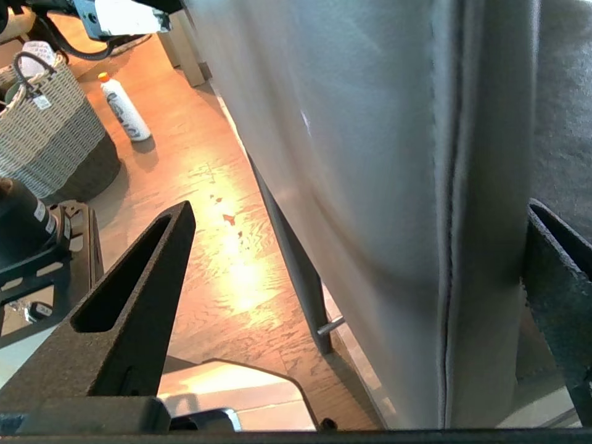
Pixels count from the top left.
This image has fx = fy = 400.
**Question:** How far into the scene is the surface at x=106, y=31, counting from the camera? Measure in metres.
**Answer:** approximately 0.30 m

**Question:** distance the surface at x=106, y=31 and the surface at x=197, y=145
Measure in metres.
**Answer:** approximately 1.18 m

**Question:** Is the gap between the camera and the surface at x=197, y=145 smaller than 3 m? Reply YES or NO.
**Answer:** YES

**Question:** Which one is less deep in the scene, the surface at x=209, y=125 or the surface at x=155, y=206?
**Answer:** the surface at x=155, y=206

